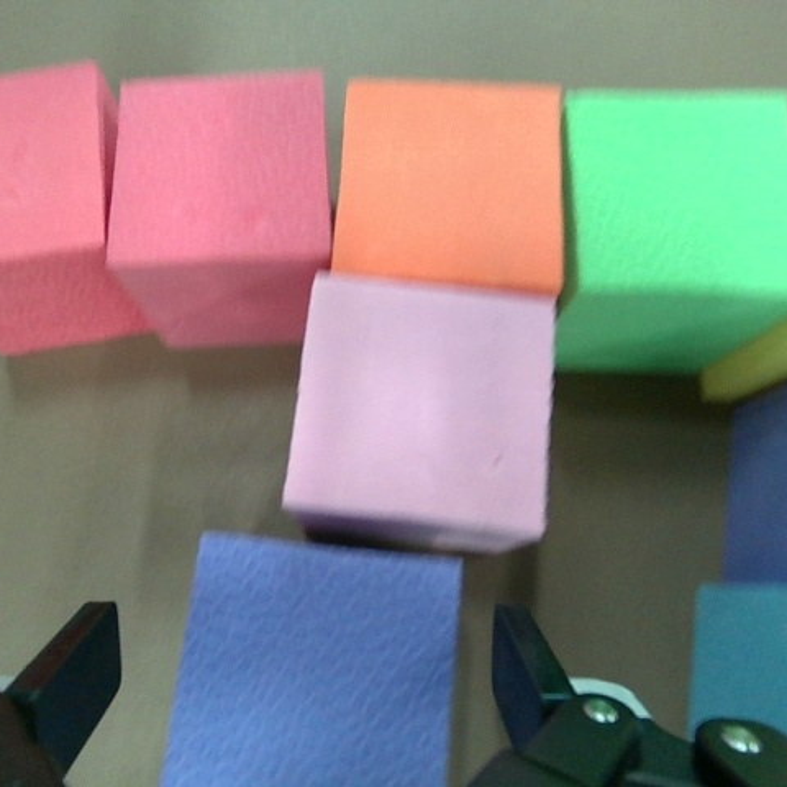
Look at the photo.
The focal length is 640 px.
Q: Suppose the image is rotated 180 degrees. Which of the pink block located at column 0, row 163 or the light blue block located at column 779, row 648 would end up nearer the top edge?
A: the light blue block
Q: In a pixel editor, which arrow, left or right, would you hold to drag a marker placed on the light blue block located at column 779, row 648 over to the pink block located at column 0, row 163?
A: left
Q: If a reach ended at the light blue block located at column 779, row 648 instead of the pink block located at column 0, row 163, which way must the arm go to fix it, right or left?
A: left
